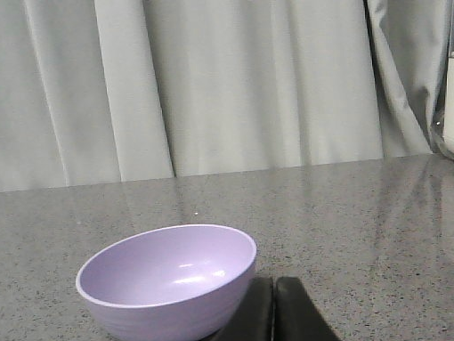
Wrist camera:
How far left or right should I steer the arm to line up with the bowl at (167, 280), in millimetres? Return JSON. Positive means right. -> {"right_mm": -90}
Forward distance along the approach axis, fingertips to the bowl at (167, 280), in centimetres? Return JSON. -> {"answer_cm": 23.5}
